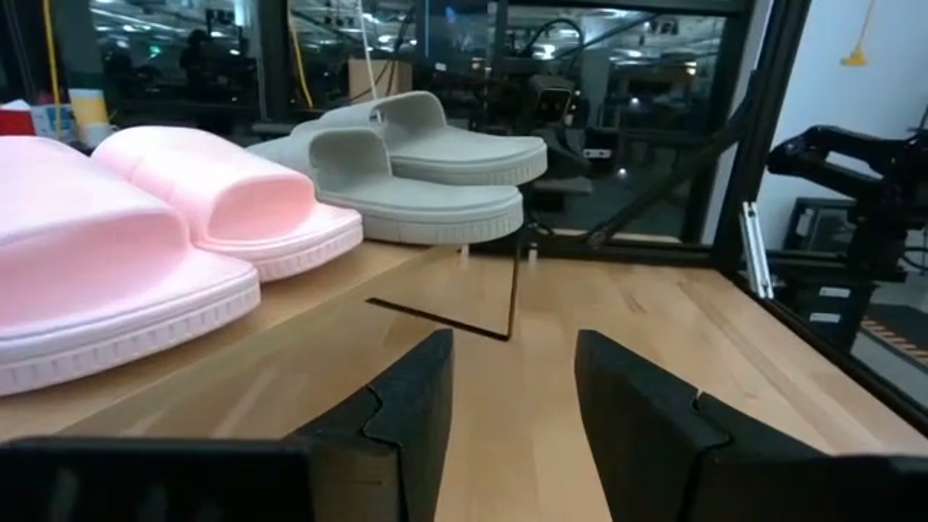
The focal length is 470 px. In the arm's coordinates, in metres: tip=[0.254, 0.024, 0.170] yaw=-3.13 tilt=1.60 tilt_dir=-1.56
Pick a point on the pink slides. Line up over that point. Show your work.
Pink slides: pixel (147, 239)
Going straight down, the gripper lands: below the picture
Offset right in the picture ≈ -0.134 m
Offset up in the picture ≈ 0.074 m
Picture right, in the arm's axes = (cos(yaw), sin(yaw)) = (cos(-3.13), sin(-3.13)) = (-1.000, -0.012)
Picture up, in the arm's axes = (-sin(yaw), cos(yaw)) = (0.012, -1.000)
Move = offset right × picture right + offset up × picture up = -0.134 × (-1.000, -0.012) + 0.074 × (0.012, -1.000) = (0.135, -0.072) m
New position = tip + move = (0.254, 0.024) + (0.135, -0.072) = (0.389, -0.048) m
Distance to move = √(0.135² + (-0.072)²) = 0.153 m
Lined up before the move (within 0.02 m)? 0.153 ≥ 0.02, so no
